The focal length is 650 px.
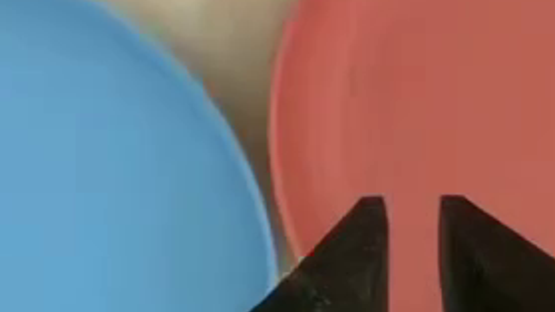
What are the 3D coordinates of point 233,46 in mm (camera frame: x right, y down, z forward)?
(-14, -37, 218)

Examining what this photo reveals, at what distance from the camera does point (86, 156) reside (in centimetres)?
22.3

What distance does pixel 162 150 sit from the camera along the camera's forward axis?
0.700 feet

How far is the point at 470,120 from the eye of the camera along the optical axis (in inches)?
8.68

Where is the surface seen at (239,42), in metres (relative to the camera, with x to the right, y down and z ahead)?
(-0.012, -0.038, 0.217)

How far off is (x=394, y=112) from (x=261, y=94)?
0.05 meters

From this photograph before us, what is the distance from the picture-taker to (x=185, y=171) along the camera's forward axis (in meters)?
0.21

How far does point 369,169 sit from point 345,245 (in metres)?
0.14

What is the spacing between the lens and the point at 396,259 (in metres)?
0.23

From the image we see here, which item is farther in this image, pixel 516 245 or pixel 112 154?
pixel 112 154

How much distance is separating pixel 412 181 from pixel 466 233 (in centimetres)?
14.0

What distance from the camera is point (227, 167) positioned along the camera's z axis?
205mm

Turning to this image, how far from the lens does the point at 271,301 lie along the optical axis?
0.235 ft

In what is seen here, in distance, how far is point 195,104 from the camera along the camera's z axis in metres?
0.20

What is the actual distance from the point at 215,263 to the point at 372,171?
62 millimetres

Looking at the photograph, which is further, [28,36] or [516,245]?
[28,36]

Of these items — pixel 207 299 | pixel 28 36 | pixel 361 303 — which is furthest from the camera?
pixel 207 299

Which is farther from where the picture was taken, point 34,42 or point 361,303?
point 34,42

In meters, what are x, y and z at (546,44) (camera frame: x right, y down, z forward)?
(0.095, -0.039, 0.216)

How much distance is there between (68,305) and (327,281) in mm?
179

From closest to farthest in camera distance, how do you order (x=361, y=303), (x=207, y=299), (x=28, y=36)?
(x=361, y=303), (x=28, y=36), (x=207, y=299)

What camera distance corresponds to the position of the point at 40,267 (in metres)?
0.23
